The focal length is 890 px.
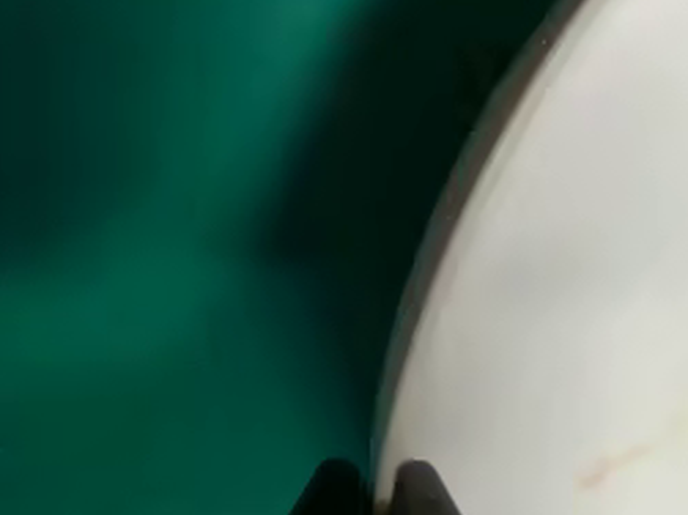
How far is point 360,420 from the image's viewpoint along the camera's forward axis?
139mm

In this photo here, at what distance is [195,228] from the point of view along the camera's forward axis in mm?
128

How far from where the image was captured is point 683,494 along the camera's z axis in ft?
0.432

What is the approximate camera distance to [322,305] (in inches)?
5.26

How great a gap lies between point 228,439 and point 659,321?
0.212 ft

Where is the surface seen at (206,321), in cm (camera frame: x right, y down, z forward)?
(-2.0, 0.9, 13.1)

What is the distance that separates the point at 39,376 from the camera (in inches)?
5.06

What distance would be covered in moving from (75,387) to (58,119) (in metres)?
0.038

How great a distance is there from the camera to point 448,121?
5.15 inches

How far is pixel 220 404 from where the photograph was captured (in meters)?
0.134

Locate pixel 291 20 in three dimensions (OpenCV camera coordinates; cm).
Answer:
(-0.7, -3.3, 12.4)

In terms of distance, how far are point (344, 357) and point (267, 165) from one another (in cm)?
3.1

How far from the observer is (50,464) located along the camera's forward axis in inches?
5.18

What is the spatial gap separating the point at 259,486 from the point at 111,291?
37 millimetres

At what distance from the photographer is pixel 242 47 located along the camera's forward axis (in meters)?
0.123

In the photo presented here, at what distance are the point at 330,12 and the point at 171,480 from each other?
7.3 centimetres

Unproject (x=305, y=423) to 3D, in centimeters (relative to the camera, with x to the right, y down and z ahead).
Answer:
(-0.6, 2.5, 13.7)
